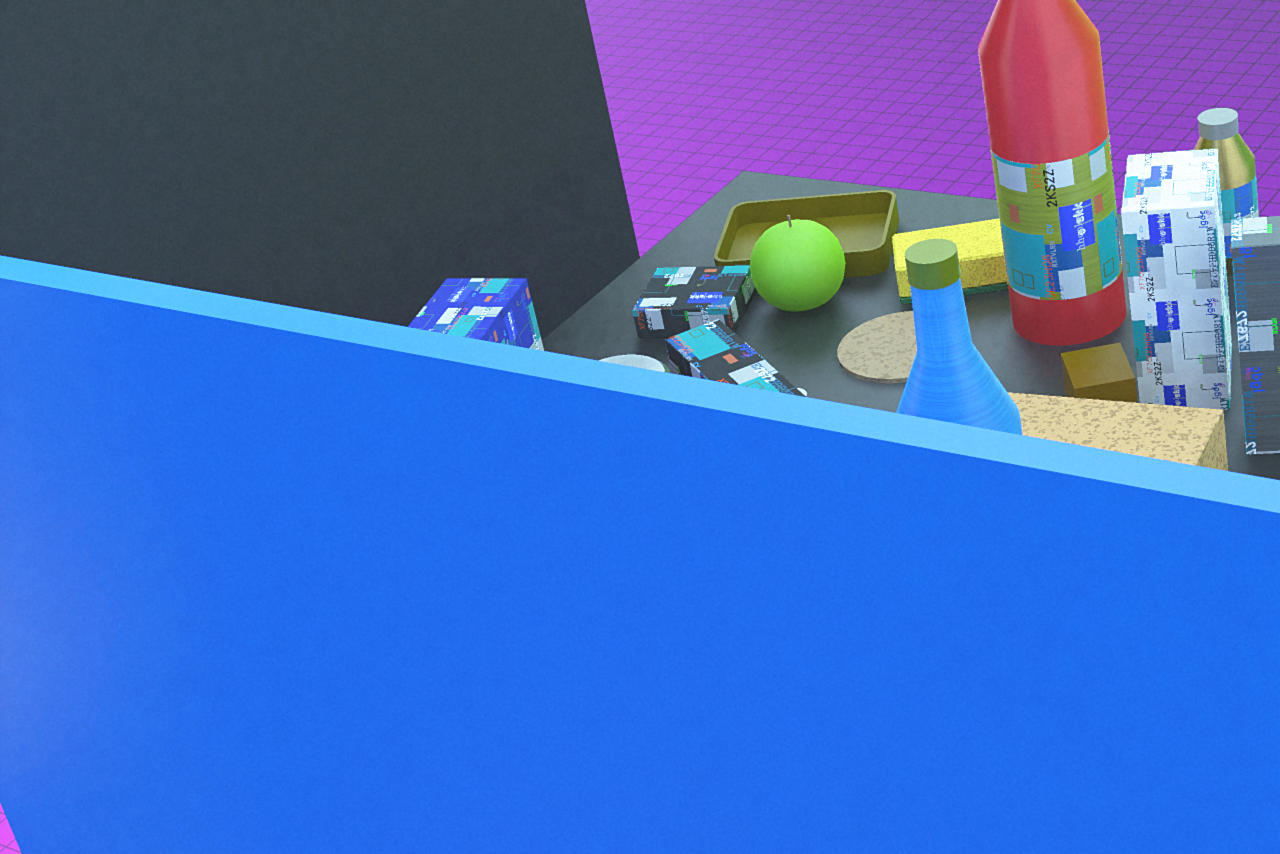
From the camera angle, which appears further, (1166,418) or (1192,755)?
(1166,418)

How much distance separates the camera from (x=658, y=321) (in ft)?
6.419

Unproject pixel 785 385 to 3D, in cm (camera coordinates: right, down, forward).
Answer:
(10.9, -3.1, 178.7)

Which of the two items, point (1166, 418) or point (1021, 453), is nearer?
point (1021, 453)

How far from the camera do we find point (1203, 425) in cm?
154.9

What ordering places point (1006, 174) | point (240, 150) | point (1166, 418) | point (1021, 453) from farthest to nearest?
1. point (240, 150)
2. point (1006, 174)
3. point (1166, 418)
4. point (1021, 453)

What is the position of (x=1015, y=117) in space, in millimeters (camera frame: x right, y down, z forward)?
(274, -226, 1742)

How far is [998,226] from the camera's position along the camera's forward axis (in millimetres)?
1945

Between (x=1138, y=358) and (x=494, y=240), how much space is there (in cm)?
68.9

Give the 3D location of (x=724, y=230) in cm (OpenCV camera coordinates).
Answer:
(7.3, -16.9, 205.9)

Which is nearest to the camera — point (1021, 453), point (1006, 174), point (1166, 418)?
point (1021, 453)

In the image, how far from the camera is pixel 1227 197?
1840 millimetres

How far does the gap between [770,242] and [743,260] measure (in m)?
0.080

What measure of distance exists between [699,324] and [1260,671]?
106.2 centimetres

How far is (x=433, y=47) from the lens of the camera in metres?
2.065

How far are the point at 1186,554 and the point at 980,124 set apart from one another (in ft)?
11.013

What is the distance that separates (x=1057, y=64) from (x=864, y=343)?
0.286m

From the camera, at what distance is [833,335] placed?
1913mm

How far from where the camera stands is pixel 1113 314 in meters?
1.829

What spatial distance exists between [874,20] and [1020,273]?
2.958m

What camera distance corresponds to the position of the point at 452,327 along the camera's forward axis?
5.467ft

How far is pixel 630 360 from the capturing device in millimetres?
1869

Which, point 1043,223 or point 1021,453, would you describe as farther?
point 1043,223
